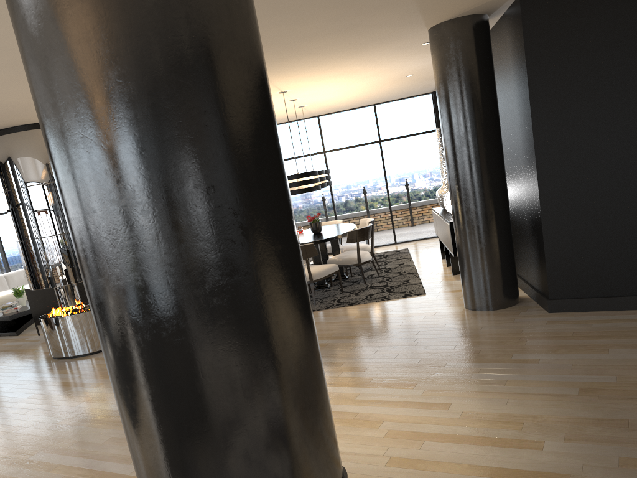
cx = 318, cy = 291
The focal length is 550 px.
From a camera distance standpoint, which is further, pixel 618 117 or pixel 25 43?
pixel 618 117

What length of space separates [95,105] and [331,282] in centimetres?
618

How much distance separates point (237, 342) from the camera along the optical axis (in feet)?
6.88

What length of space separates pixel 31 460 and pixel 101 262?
2661 mm

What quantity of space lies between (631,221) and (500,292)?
1.31 m

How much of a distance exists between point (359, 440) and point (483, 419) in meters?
0.76

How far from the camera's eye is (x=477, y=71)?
499 centimetres

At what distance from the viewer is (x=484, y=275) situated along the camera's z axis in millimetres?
5389

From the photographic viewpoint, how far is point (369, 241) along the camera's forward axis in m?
11.1

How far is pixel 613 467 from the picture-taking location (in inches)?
104

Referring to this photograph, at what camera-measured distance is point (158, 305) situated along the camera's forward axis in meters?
2.02

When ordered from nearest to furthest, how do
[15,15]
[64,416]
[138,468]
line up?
[15,15]
[138,468]
[64,416]

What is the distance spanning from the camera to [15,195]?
20.6 feet

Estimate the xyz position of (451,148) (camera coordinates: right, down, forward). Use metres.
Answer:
(1.27, -1.37, 5.26)

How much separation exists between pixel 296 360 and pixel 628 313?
3643 mm

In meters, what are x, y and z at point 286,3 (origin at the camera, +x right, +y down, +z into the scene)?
(-0.21, -1.91, 3.64)

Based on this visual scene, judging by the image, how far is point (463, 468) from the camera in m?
2.84

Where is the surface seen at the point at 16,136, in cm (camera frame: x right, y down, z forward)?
(-336, -173, 612)

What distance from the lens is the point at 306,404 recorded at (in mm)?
2295

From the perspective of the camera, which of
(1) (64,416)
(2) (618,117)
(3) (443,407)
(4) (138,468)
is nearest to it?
(4) (138,468)

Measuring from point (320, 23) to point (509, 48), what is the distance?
75.1 inches

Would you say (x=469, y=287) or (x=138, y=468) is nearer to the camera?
(x=138, y=468)

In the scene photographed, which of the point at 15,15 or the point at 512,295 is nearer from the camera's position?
the point at 15,15
